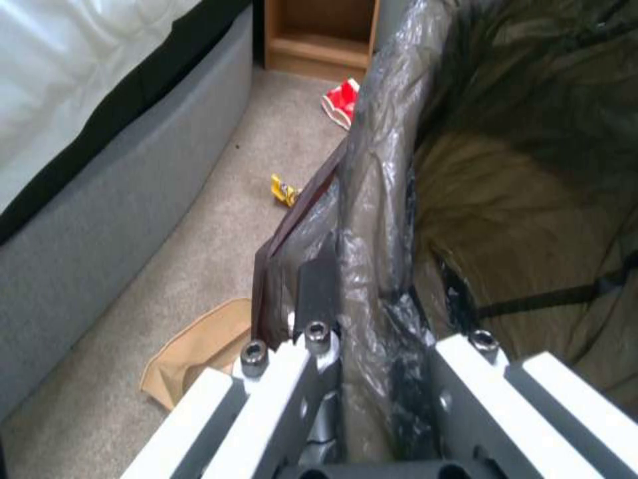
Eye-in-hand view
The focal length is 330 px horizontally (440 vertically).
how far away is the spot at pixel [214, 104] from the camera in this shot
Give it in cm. 72.4 centimetres
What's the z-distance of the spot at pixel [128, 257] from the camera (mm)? 526 millimetres
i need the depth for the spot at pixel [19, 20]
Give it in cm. 25.4 centimetres
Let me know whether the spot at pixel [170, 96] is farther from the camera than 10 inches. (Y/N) Y
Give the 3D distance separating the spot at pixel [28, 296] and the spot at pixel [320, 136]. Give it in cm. 75.2 centimetres
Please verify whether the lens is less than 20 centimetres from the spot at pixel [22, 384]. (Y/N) N
